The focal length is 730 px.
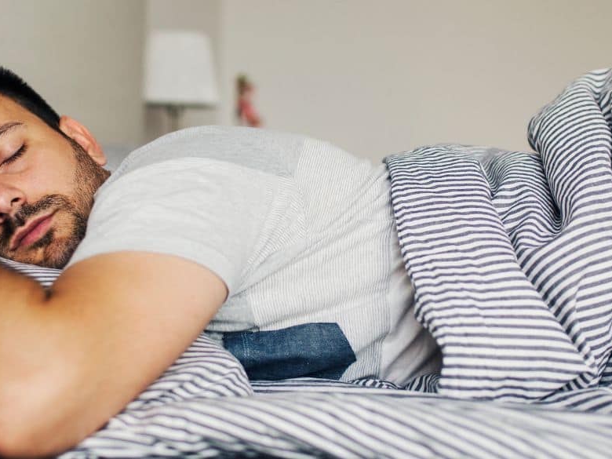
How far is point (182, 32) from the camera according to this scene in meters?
3.11

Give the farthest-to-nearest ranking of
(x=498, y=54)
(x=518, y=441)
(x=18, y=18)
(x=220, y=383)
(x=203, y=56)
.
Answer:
(x=498, y=54) → (x=203, y=56) → (x=18, y=18) → (x=220, y=383) → (x=518, y=441)

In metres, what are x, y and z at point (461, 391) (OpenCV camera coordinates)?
(0.16, 0.17, 0.81)

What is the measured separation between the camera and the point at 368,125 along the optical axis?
390 centimetres

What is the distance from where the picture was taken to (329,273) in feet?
3.12

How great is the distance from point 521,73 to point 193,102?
1660 mm

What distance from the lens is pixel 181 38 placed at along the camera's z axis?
2.99m

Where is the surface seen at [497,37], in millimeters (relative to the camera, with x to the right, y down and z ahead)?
(924, -935, 3704)

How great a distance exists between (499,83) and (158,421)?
3370mm

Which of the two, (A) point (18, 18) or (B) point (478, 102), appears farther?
(B) point (478, 102)

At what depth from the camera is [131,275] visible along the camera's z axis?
26.5 inches

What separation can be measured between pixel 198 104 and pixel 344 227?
7.13 feet

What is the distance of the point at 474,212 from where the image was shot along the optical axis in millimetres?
935

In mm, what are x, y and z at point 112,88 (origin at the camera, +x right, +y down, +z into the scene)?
(-660, -484, 2456)

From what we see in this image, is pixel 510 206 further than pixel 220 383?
Yes

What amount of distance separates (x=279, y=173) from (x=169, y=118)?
2.46 m

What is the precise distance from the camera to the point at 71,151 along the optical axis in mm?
1098

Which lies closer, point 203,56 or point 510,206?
point 510,206

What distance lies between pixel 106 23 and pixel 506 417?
82.0 inches

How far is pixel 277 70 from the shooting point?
13.0 feet

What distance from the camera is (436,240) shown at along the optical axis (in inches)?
35.4

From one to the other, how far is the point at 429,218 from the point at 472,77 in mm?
2989

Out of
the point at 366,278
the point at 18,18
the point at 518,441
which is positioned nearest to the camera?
the point at 518,441
